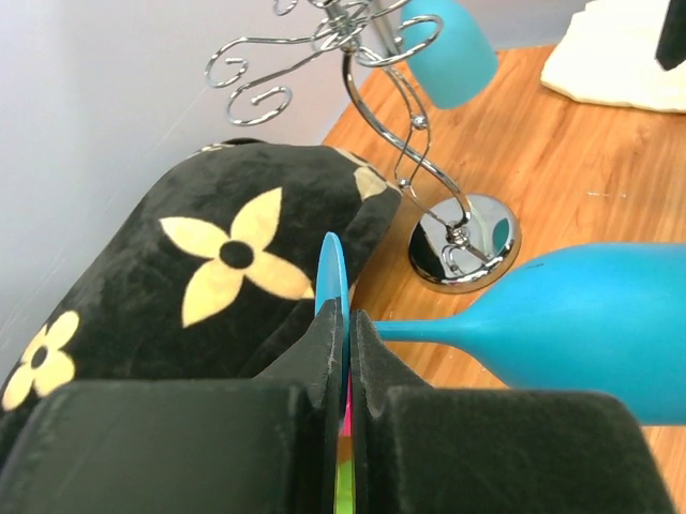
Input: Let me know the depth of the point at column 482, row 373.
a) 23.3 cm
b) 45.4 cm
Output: b
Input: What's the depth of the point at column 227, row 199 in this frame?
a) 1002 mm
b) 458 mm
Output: b
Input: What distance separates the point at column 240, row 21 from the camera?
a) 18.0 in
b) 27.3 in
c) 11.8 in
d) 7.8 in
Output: b
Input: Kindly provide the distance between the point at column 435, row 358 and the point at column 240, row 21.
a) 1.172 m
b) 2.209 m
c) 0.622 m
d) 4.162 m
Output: c
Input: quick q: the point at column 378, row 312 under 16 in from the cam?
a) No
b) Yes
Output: a
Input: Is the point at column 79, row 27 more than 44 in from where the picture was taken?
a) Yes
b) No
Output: b
